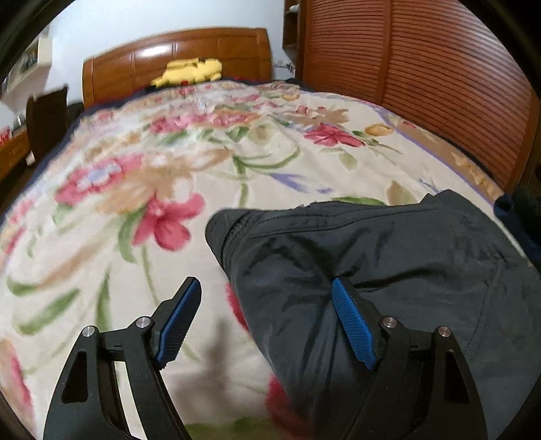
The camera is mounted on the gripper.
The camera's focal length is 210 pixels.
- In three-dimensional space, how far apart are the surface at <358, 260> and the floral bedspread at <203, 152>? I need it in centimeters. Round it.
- 30 cm.
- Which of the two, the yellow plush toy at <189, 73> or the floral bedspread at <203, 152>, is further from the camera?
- The yellow plush toy.
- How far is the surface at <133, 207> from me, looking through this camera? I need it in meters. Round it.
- 0.22 m.
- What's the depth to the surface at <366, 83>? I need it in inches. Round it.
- 27 in.
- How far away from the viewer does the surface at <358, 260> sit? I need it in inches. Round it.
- 5 in.
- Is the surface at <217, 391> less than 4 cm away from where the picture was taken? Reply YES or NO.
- NO.
